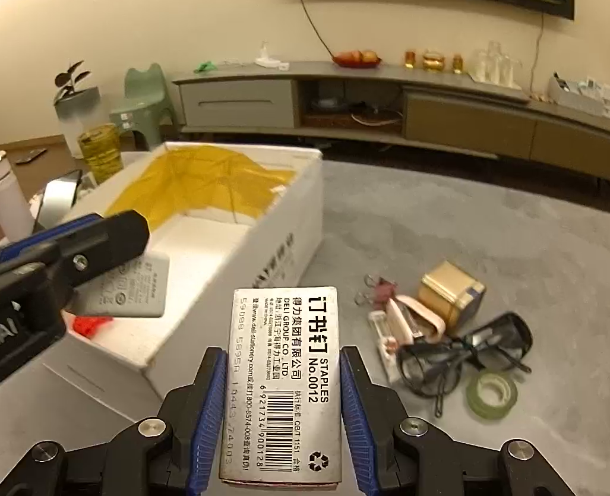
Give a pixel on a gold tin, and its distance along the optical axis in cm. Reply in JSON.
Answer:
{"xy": [452, 294], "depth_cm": 31.8}

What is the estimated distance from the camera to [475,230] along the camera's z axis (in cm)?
47.9

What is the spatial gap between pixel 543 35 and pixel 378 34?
0.852 meters

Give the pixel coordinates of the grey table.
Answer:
(580, 464)

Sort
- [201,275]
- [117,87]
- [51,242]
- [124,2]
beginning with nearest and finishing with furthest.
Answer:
[51,242]
[201,275]
[124,2]
[117,87]

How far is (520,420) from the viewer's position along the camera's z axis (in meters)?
0.254

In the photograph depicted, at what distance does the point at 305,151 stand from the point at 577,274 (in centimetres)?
39.3

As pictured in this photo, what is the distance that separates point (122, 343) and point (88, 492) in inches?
12.58

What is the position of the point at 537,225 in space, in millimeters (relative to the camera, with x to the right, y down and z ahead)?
(360, -38, 485)

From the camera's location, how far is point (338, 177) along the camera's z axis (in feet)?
2.017

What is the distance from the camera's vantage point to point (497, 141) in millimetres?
1363

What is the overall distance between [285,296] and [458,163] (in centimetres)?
174.5

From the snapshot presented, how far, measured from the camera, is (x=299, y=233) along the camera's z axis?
0.370m

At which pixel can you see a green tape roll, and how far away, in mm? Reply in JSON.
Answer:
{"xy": [491, 395], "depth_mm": 279}

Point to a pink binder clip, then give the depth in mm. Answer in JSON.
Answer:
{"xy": [378, 288], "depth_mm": 360}

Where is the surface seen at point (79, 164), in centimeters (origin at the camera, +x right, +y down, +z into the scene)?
(-149.6, -57.6, 207.4)

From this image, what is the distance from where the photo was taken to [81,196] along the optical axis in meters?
0.565

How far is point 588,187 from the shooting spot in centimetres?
148.2

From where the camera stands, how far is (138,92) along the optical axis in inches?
75.18

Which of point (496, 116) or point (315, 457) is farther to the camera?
point (496, 116)

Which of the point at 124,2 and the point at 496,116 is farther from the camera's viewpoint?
the point at 124,2
